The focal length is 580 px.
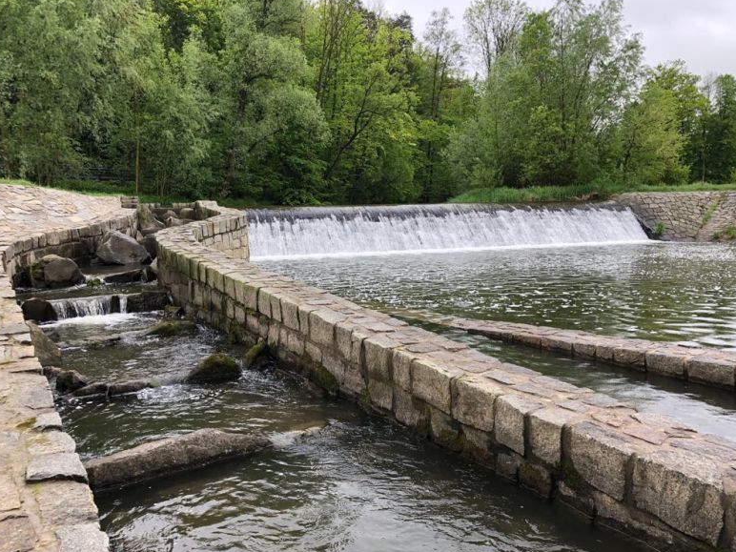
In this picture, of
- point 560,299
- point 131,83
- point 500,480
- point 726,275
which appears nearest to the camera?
point 500,480

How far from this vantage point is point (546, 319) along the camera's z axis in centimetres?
894

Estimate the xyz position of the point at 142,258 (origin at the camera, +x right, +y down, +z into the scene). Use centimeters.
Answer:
(-527, -40, 1357)

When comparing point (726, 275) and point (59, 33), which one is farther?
point (59, 33)

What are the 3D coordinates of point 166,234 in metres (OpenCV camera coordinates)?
(-4.37, -0.91, 12.58)

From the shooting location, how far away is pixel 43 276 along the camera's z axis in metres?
11.0

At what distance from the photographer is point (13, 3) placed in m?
19.6

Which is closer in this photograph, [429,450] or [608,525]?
[608,525]

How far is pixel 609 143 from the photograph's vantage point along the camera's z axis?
3288 cm

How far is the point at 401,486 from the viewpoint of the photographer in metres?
3.82

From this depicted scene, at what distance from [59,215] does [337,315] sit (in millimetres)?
12435

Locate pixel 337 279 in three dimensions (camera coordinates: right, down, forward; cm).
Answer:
(-70, 9, 1348)

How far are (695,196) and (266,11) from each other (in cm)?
2193

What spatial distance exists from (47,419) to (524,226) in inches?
849

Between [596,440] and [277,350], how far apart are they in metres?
4.01

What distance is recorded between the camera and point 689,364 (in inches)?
233

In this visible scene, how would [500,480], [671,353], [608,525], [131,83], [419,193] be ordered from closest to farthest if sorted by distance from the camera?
[608,525], [500,480], [671,353], [131,83], [419,193]

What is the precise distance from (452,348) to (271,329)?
2.53 metres

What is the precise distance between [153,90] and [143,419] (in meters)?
23.1

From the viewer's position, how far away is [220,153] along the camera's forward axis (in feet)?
94.7

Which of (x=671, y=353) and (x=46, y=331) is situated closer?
(x=671, y=353)

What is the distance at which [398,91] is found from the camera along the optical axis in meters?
35.9

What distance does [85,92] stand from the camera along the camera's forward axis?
74.1 feet
